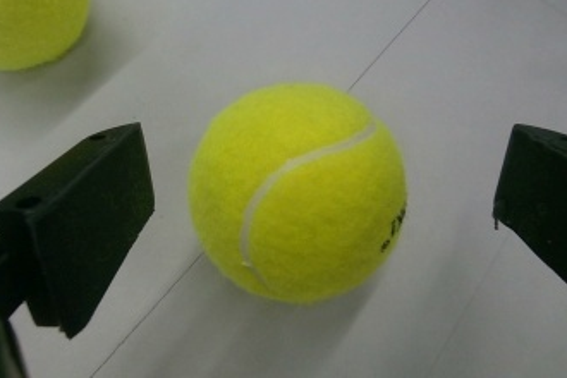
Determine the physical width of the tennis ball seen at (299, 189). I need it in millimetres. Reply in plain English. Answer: From the image, the width of the tennis ball seen at (299, 189) is estimated at 59 mm.
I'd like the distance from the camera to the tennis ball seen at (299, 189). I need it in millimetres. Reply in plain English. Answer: The distance between the lens and the tennis ball seen at (299, 189) is 87 mm.
